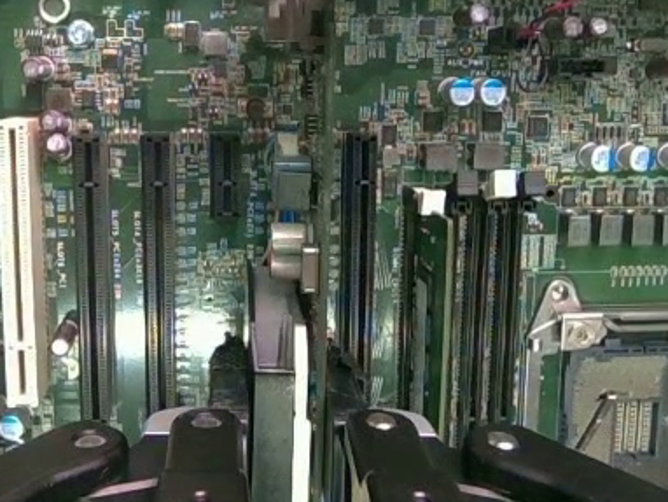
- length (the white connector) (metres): 0.086
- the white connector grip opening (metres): 0.013
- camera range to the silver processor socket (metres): 0.226
